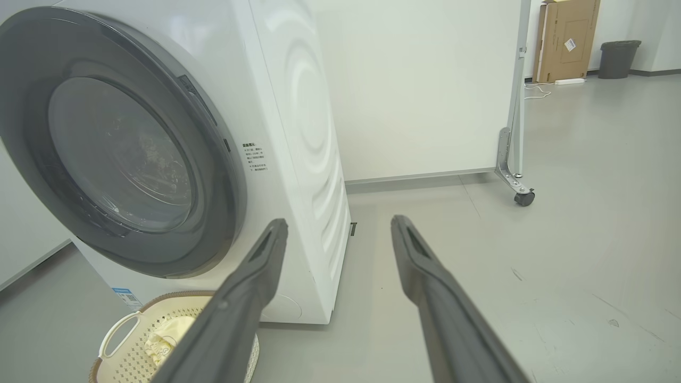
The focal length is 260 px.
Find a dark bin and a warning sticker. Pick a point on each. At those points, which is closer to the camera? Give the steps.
Dark bin: at (618, 49), depth ≈ 228.9 cm
Warning sticker: at (254, 152), depth ≈ 40.3 cm
Comparison: 40.3 < 228.9
Answer: warning sticker
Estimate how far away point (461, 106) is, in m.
0.947
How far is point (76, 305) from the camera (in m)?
0.854
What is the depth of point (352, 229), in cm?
95.4
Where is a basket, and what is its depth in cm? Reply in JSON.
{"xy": [126, 366], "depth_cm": 52.4}
